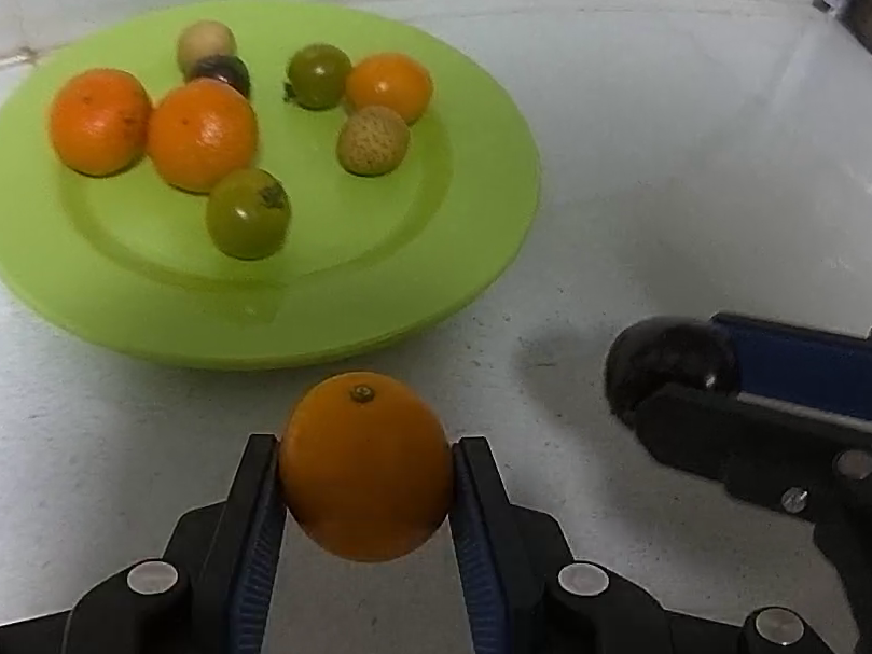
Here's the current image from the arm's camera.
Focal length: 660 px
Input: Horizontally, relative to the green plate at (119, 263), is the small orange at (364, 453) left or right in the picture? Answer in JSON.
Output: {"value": "right"}
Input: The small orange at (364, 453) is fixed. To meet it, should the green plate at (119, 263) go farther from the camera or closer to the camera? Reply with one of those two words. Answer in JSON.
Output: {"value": "closer"}
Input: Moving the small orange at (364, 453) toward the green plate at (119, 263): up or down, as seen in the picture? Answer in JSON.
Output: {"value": "up"}
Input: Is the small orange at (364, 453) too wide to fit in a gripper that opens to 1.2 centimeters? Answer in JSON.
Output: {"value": true}
